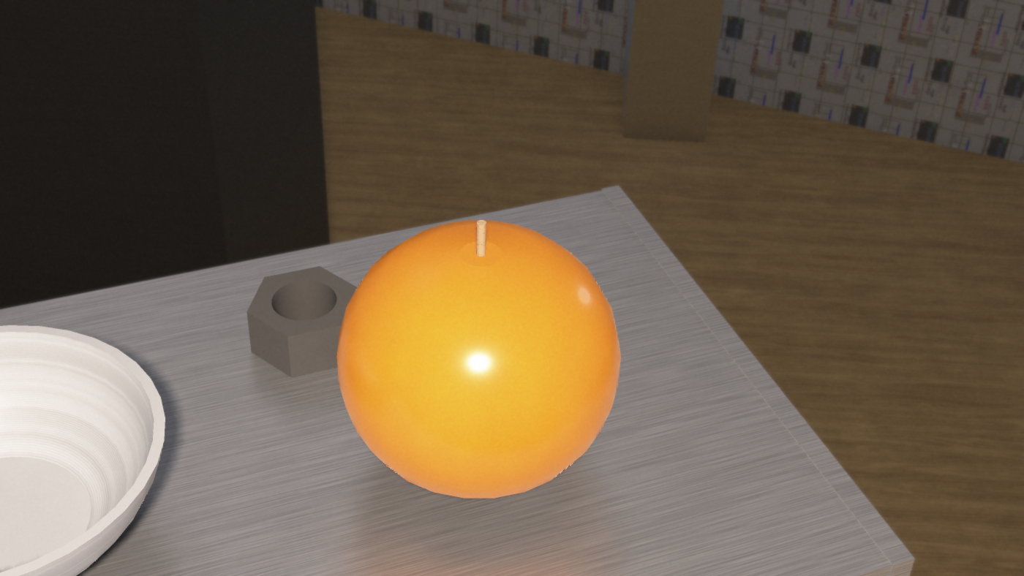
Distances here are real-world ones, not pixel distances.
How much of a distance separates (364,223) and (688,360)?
97.40 inches

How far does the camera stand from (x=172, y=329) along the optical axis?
0.463 metres

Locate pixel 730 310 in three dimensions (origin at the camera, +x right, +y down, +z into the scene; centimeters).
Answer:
(41.9, 4.3, 270.8)

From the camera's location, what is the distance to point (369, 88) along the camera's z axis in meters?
3.334

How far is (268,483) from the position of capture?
410 mm

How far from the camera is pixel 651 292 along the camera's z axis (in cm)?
48.6

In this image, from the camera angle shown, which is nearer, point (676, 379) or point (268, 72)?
point (676, 379)

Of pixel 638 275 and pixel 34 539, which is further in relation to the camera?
pixel 638 275

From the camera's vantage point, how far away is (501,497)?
40.8 cm

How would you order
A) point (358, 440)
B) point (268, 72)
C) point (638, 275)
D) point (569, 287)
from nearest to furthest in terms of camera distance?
point (569, 287)
point (358, 440)
point (638, 275)
point (268, 72)

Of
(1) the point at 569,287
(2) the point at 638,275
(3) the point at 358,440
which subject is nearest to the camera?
(1) the point at 569,287

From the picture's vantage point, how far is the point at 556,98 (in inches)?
130.86

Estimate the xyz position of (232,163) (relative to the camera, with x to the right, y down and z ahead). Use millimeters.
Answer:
(-304, -135, 1533)

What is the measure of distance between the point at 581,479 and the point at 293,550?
86mm

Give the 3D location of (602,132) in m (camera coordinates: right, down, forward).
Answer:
(0.205, -0.353, 3.208)

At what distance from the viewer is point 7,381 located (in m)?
0.412

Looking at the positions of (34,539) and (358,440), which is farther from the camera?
(358,440)

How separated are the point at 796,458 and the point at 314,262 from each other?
18.0cm

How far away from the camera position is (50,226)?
5.009 feet

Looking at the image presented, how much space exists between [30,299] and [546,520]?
1314 millimetres

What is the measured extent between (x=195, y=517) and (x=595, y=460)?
11.7 centimetres

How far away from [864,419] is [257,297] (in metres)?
2.155

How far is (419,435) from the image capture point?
368mm
